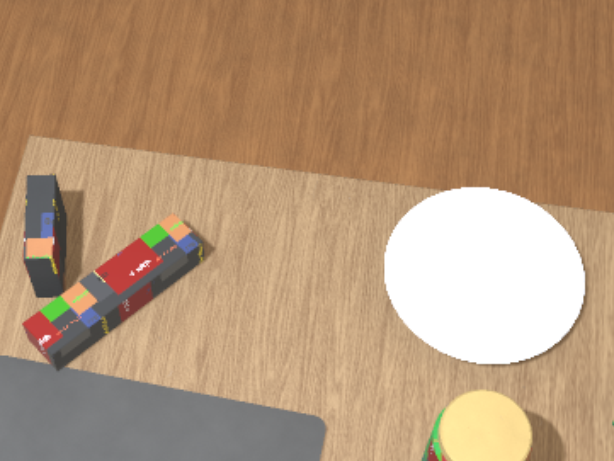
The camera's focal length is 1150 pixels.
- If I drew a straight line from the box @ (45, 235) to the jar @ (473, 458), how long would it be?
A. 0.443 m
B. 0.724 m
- A.
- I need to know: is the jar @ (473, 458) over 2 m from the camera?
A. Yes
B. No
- B.
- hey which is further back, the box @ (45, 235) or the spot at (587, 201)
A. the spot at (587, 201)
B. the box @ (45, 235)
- A.
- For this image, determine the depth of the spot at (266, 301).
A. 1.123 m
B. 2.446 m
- A.
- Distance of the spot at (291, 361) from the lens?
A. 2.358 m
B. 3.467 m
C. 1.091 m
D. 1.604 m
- C.
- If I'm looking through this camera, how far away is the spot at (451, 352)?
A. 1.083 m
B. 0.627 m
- A.
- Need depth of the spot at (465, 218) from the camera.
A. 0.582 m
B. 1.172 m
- B.
